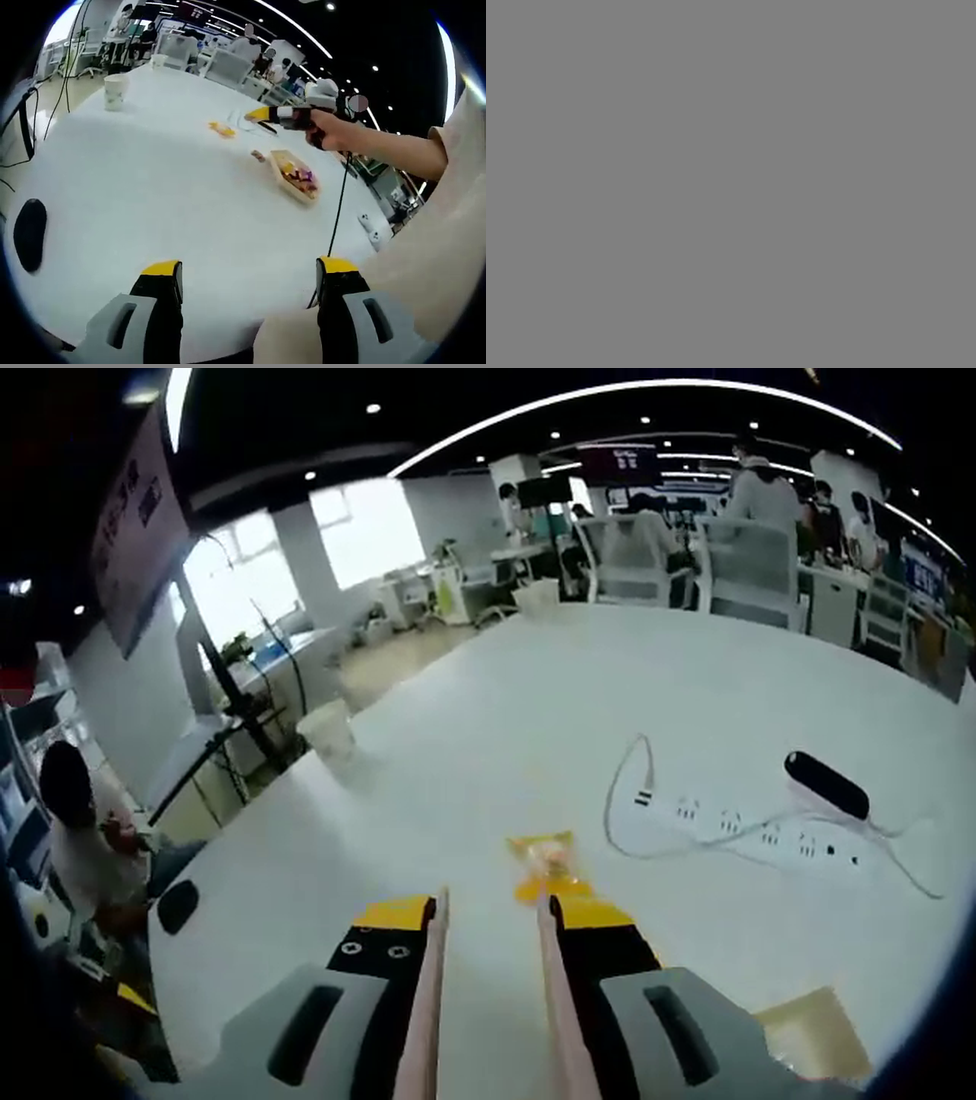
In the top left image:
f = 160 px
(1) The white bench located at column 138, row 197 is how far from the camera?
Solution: roughly 19.9 cm
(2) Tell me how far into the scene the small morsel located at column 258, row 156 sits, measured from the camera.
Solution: roughly 46.1 cm
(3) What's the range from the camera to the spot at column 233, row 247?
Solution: roughly 23.6 cm
